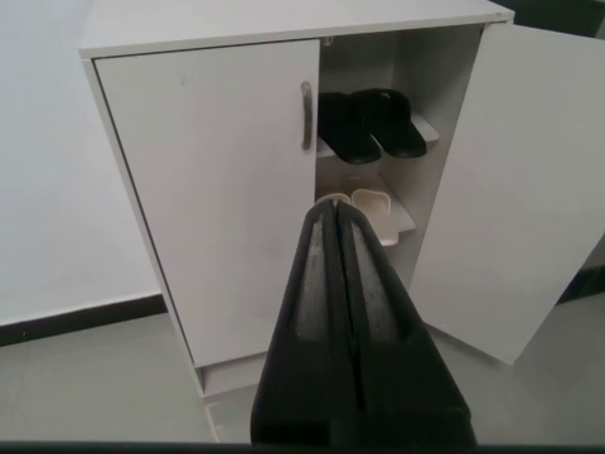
Query: Along the viewing direction, how far away is the spot at (184,182)?
Result: 20.2 inches
Query: camera to the spot at (177,400) distance pls
Result: 35.6 inches
Query: Which one is farther, camera-wise: the spot at (485,96) or the spot at (411,101)?
Result: The spot at (411,101)
Query: From where this photo was taken, how far away is the spot at (584,416)?
Result: 36.8 inches
Query: The spot at (300,162) or the spot at (443,96): which one is farther away from the camera?
Result: The spot at (443,96)
Query: I want to know how far the spot at (411,101) is from the spot at (300,162).
Result: 12.5 inches
